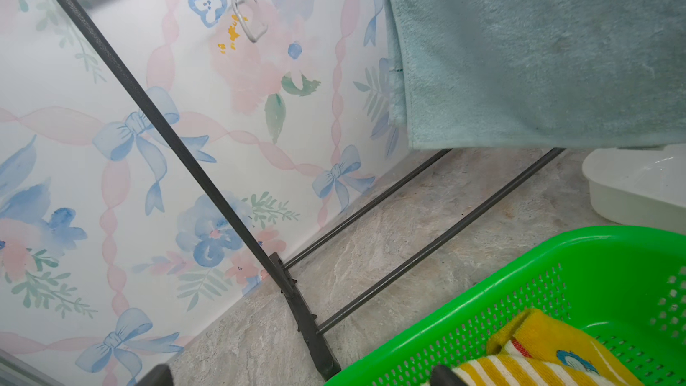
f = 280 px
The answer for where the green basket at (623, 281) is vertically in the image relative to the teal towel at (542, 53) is down.
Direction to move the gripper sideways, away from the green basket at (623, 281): left.
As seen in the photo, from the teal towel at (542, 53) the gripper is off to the left.
